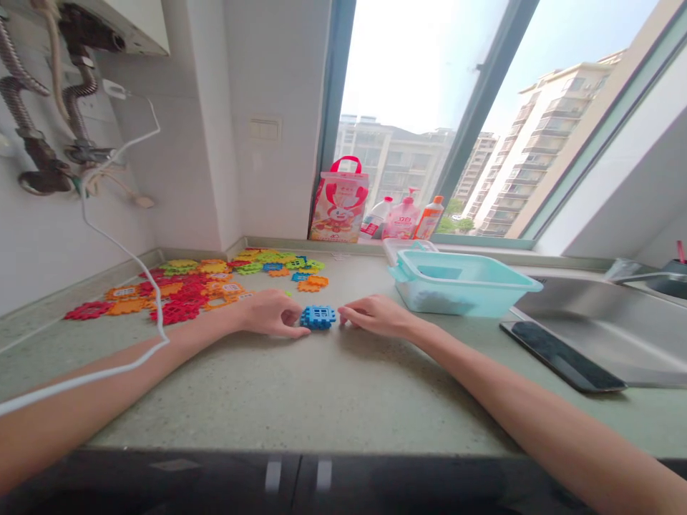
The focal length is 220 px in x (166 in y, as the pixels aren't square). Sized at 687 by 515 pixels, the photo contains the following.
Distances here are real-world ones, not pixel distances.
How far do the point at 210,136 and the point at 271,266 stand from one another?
16.21 inches

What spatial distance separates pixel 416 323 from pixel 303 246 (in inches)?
19.77

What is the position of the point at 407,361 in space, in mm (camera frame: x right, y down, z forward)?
(97, 209, 354)

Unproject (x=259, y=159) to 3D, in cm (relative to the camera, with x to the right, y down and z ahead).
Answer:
(-23.5, -36.2, 58.8)

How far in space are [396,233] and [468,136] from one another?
0.440 m

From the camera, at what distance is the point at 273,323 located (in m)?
0.342

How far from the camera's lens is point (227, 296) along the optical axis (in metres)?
0.443

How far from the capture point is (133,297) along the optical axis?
0.404 m

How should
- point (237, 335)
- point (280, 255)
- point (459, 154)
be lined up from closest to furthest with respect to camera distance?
point (237, 335) → point (280, 255) → point (459, 154)

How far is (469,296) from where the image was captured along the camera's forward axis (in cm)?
45.6

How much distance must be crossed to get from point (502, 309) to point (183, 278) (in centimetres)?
69.6

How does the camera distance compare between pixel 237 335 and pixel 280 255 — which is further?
pixel 280 255

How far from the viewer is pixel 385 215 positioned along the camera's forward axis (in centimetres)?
80.5

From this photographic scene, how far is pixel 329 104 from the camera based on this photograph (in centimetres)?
62.4

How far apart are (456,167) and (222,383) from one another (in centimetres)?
94.2

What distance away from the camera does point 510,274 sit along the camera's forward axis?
50.3cm

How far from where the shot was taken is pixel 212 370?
287 mm

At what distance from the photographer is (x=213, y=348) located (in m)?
0.319

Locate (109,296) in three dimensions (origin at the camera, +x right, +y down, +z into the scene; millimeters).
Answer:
(-468, 102, 399)

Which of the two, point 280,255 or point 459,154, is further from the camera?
point 459,154

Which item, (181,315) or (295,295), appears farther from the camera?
(295,295)

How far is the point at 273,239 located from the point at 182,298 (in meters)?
0.388

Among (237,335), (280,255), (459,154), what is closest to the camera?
(237,335)
